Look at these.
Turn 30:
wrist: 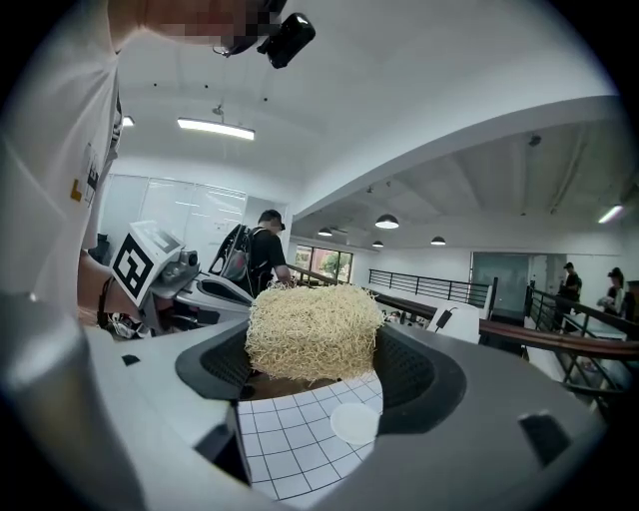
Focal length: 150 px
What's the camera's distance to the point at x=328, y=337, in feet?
0.2 feet
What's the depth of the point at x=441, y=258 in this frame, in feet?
16.6 feet
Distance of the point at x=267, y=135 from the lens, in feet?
8.4 feet
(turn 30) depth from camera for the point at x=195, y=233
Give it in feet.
8.2 feet
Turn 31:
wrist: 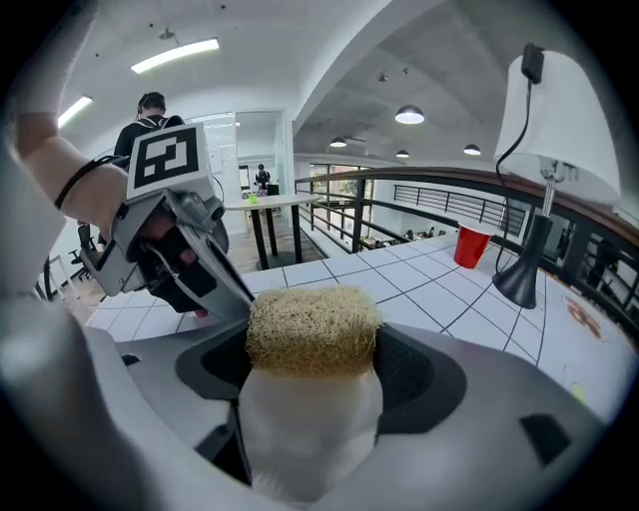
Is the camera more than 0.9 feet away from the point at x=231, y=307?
no
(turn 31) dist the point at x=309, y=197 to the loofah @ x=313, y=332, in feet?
4.7 feet
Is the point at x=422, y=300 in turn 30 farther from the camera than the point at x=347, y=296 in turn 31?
yes
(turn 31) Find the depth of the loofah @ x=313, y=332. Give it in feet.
0.2 feet
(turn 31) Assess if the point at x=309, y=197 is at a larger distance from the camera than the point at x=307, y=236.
no
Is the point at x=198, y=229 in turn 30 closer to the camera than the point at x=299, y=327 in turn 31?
no
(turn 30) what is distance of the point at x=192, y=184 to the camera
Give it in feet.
8.0 feet
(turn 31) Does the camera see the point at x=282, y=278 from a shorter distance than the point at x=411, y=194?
yes
